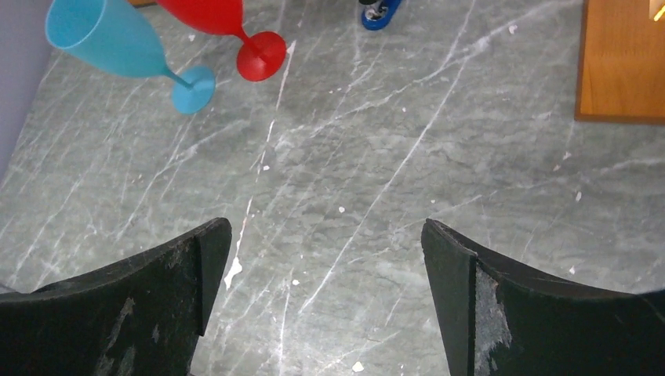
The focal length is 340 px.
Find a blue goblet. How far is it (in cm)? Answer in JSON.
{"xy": [98, 29], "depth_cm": 32.0}
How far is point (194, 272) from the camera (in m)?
0.116
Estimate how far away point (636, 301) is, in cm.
4.4
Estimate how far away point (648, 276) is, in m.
0.279
